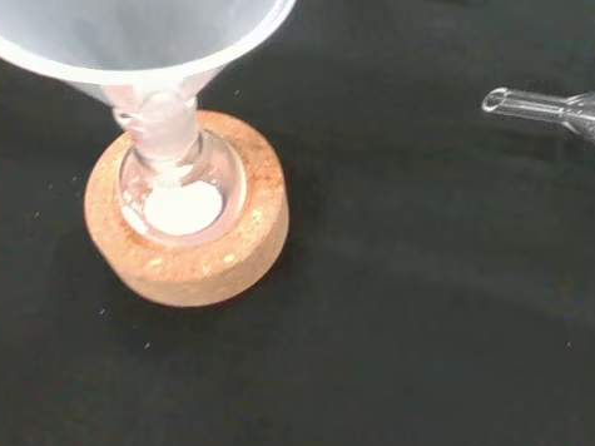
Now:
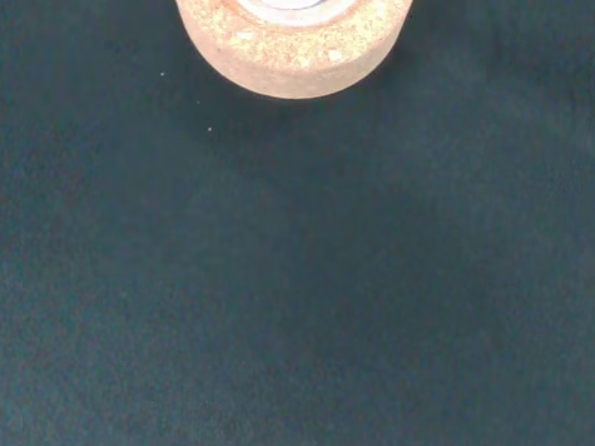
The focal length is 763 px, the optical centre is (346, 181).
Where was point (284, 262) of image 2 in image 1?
[227, 442]
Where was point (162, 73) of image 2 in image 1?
[101, 311]
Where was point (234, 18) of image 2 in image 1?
[145, 250]
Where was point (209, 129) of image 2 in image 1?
[146, 346]
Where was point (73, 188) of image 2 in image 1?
[39, 424]
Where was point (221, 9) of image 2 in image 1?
[133, 247]
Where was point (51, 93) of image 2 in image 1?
[13, 350]
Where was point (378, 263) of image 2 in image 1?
[307, 422]
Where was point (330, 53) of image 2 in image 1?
[224, 258]
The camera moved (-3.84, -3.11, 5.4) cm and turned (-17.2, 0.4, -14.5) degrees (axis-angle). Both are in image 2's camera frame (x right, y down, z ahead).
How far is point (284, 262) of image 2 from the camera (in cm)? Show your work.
In image 1: (227, 442)
Lens distortion: small
Without the rotation = (227, 442) rotated by (17.2, -0.4, 14.5) degrees = (197, 170)
Parallax in y = 170 - 262 = -92 px
Pixels from centre = 170 - 181 = -11 px
Depth = (focal length · move down - pixels from centre · move ahead) / parallax = (763 · (-3.11) - (-11) · 5.4) / (-92) = (-2372.93 - (-59.4)) / (-92) = -2313.53 / (-92) = 25.1 cm
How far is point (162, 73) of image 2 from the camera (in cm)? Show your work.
In image 1: (101, 311)
Lens distortion: small
Without the rotation = (101, 311) rotated by (17.2, -0.4, 14.5) degrees = (98, 16)
Parallax in x = 98 - 162 = -64 px
Pixels from centre = 98 - 346 = -248 px
Depth = (focal length · move right - pixels from centre · move ahead) / parallax = (763 · (-3.84) - (-248) · 5.4) / (-64) = (-2929.92 - (-1339.2)) / (-64) = -1590.72 / (-64) = 24.9 cm
